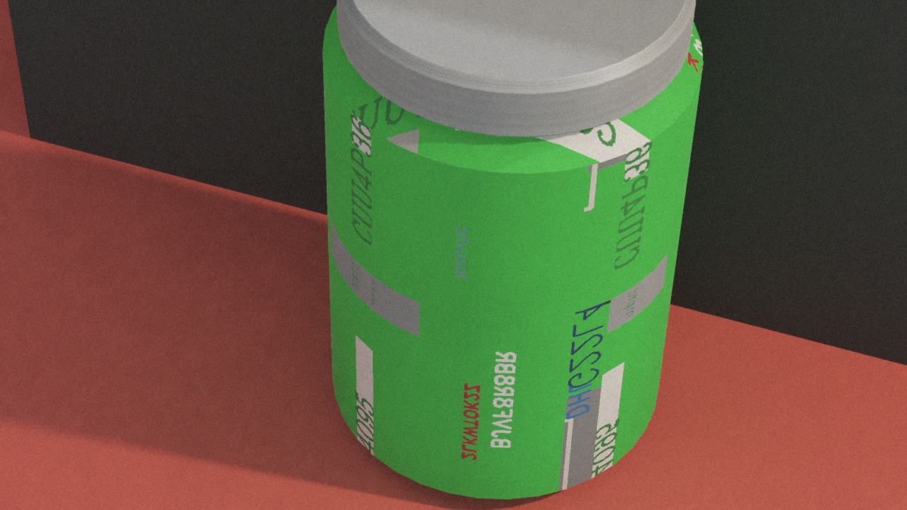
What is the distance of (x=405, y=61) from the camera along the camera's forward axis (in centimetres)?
40.2

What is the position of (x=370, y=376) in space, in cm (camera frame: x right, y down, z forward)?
(-1.9, 2.8, 46.9)

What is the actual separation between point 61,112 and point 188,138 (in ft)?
0.127

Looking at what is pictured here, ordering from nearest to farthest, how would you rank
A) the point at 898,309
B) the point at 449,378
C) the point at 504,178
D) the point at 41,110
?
the point at 504,178, the point at 449,378, the point at 898,309, the point at 41,110

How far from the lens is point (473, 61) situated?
40.1cm

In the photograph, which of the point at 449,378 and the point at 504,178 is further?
the point at 449,378

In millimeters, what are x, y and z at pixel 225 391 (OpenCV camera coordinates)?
(-57, 34, 510)

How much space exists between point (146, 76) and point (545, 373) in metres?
0.157

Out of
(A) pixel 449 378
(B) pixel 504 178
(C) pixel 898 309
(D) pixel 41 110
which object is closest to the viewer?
(B) pixel 504 178

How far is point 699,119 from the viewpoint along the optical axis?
19.29 inches

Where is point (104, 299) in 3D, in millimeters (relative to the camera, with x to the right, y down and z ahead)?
(-91, 12, 532)

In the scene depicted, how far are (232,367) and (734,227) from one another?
0.431ft

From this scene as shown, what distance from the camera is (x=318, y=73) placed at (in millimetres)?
522

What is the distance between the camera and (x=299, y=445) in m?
0.498

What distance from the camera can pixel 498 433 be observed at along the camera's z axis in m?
0.463

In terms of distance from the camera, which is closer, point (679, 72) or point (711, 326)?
point (679, 72)

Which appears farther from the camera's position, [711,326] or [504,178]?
[711,326]

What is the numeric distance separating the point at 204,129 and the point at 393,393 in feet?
0.392

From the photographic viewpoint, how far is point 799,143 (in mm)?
485

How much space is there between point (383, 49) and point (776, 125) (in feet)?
0.395

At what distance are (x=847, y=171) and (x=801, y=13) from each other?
0.046 meters

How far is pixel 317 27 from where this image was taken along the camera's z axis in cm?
51.2

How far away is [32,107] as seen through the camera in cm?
56.7
